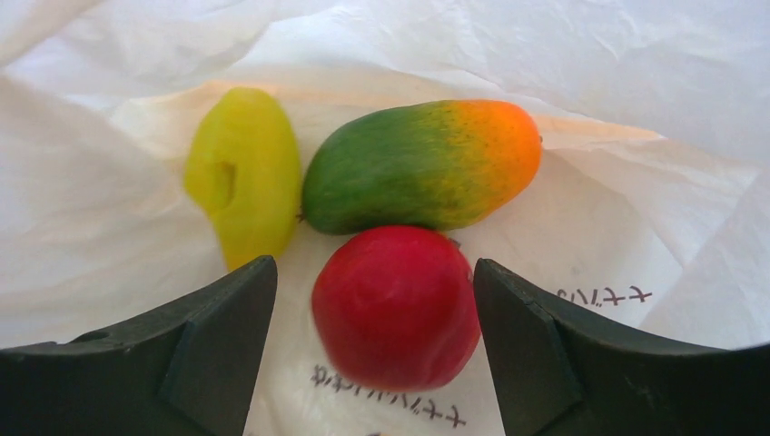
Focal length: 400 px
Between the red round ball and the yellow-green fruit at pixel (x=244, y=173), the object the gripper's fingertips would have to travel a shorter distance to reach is the red round ball.
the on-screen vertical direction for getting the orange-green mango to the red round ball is down
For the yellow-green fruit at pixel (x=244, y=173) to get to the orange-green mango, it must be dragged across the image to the right.
